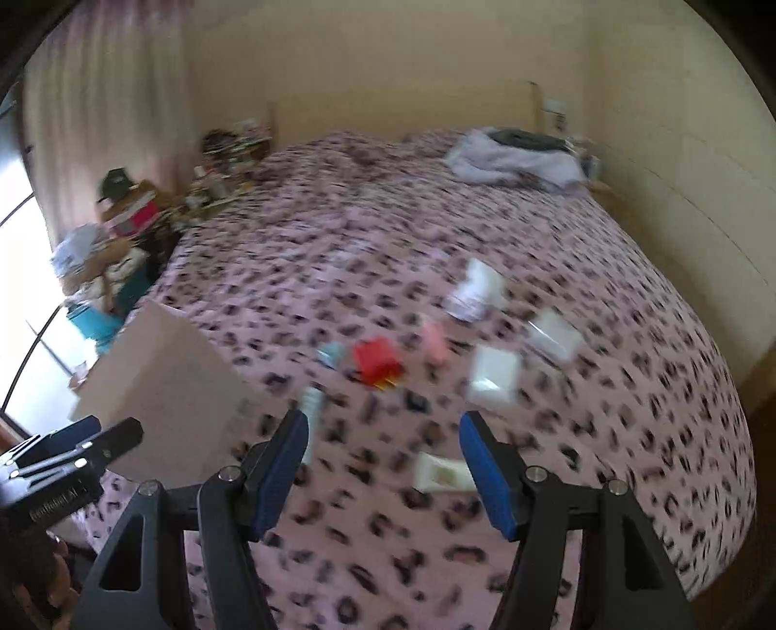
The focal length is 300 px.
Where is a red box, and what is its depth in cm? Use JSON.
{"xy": [376, 361], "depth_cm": 39.3}
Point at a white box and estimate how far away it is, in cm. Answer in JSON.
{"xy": [160, 382], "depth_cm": 24.9}
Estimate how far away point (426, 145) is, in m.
1.093
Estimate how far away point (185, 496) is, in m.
0.062
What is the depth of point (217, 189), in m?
1.485
